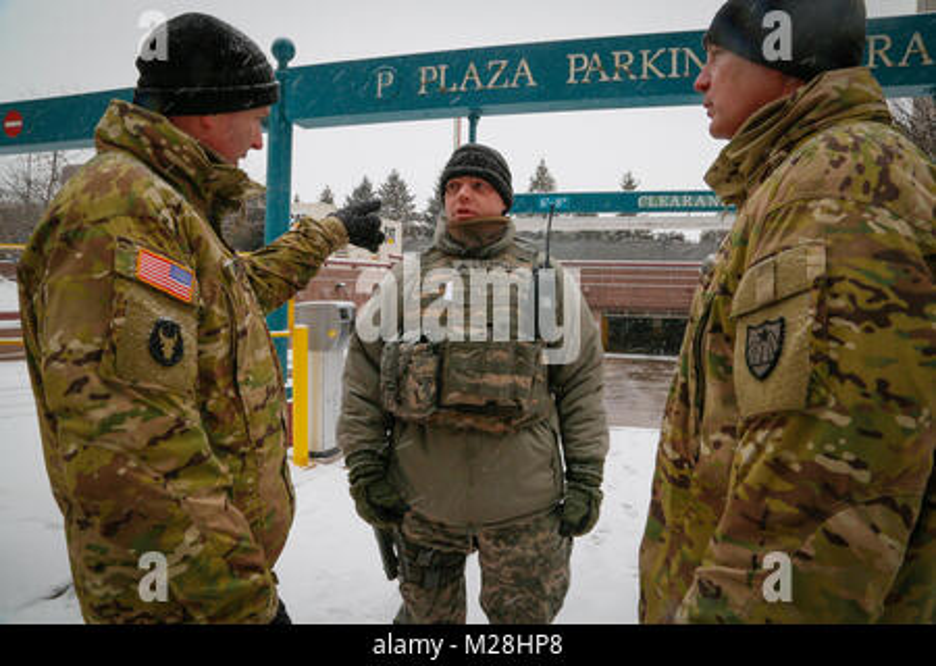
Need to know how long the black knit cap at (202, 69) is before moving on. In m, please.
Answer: 0.26m.
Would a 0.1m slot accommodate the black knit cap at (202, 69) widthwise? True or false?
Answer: False.
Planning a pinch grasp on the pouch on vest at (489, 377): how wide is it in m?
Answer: About 0.24m.
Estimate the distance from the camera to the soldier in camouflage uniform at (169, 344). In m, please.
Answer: Estimated at 0.98m.
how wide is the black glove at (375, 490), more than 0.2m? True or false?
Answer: False.
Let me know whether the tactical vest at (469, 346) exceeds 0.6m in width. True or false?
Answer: False.
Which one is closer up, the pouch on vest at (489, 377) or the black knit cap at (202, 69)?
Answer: the black knit cap
